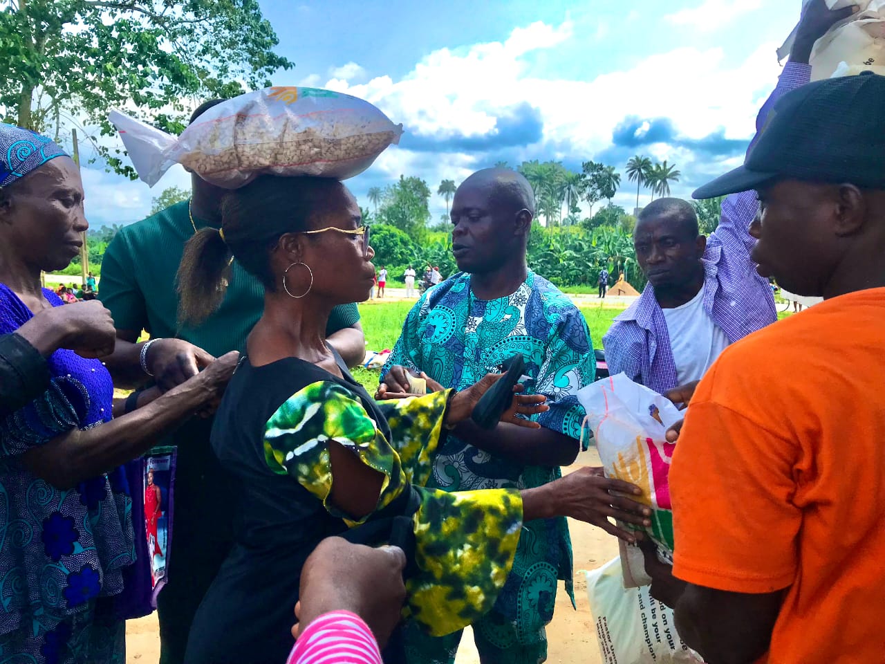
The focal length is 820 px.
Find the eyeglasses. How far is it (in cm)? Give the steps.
Position in the image: (347, 233)
Endpoints: (301, 231), (368, 239)
Size in the image = sqrt((368 - 301)^2 + (239 - 231)^2) = 67 px
Actual size ≈ 10.5 cm
Distance from the camera = focal length * actual size / size in the image = 820 * 10.5 / 67 = 128.5 cm
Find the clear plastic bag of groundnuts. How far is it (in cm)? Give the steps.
Position in the image: (265, 137)
Endpoints: (127, 148), (401, 126)
Size in the image = sqrt((401 - 127)^2 + (148 - 126)^2) = 275 px
Actual size ≈ 38.7 cm
Distance from the camera = focal length * actual size / size in the image = 820 * 38.7 / 275 = 115.4 cm
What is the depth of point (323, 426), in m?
1.03
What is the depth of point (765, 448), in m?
0.85
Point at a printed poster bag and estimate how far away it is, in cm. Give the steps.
Position in the image: (636, 446)
Endpoints: (612, 377), (672, 563)
Size in the image = sqrt((672 - 612)^2 + (563 - 377)^2) = 195 px
Actual size ≈ 27.9 cm
Distance from the camera = focal length * actual size / size in the image = 820 * 27.9 / 195 = 117.3 cm
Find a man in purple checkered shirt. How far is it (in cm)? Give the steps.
Position in the image: (698, 272)
Endpoints: (648, 384), (818, 12)
Size in the image = sqrt((818 - 648)^2 + (384 - 12)^2) = 409 px
Actual size ≈ 92.7 cm
Distance from the camera = focal length * actual size / size in the image = 820 * 92.7 / 409 = 185.9 cm
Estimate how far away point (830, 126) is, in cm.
91.8
